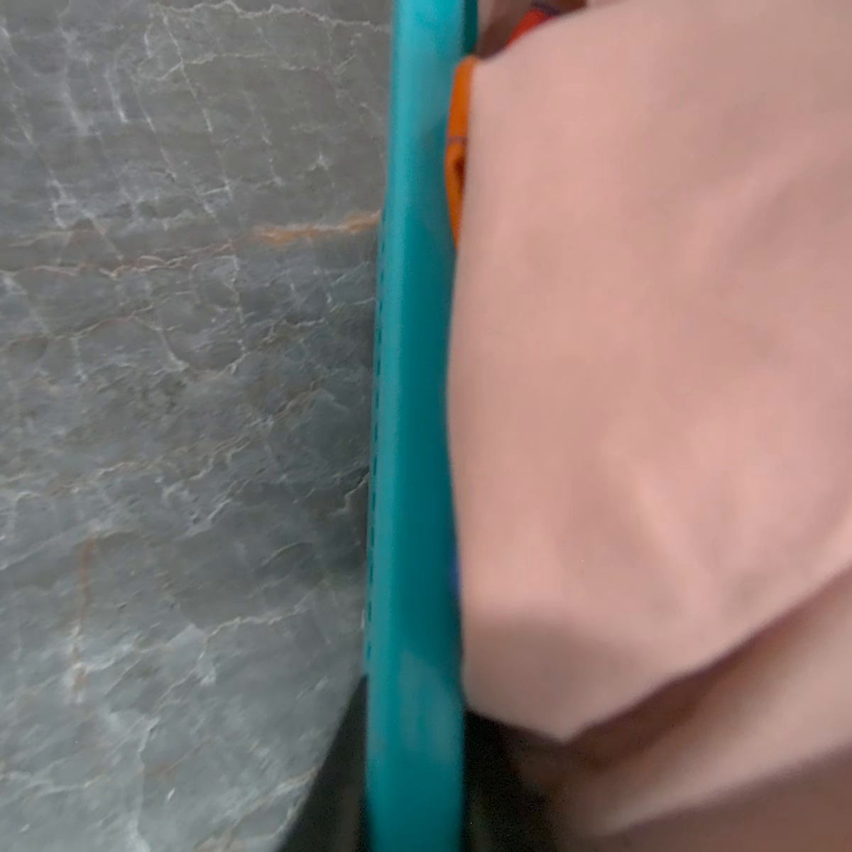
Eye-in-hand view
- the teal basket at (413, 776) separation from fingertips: 3.3 cm
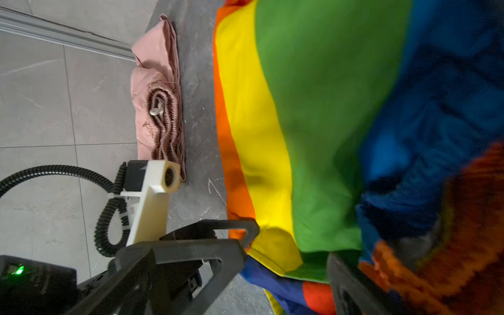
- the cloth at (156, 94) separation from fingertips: 32.6 cm
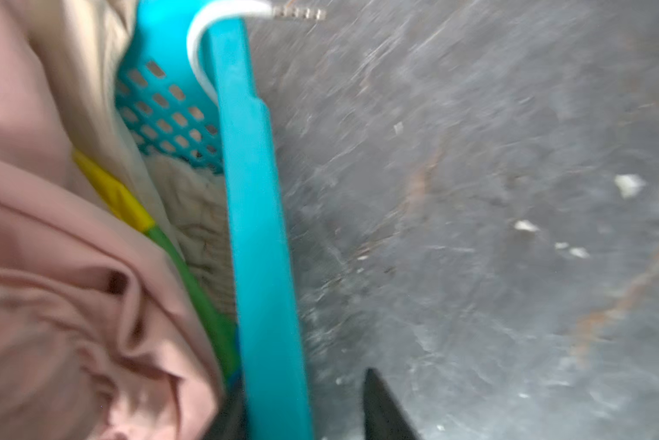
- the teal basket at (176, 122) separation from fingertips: 15.5 cm
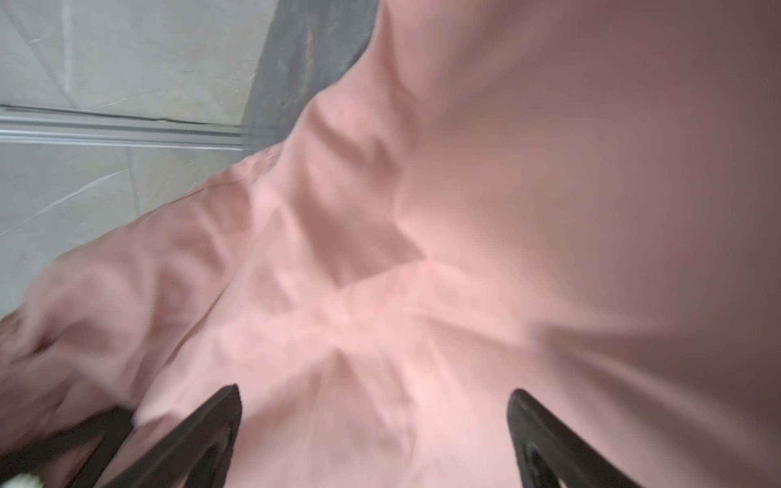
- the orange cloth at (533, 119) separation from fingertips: 11.0 cm
